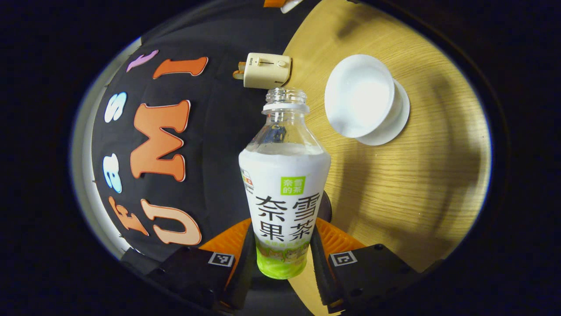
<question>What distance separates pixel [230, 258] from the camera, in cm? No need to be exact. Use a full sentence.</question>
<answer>From the lens, pixel [230, 258] is about 6cm away.</answer>
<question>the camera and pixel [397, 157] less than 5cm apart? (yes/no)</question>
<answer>no</answer>
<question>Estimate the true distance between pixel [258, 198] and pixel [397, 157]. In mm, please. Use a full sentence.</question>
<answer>Between pixel [258, 198] and pixel [397, 157], the distance is 134mm.</answer>
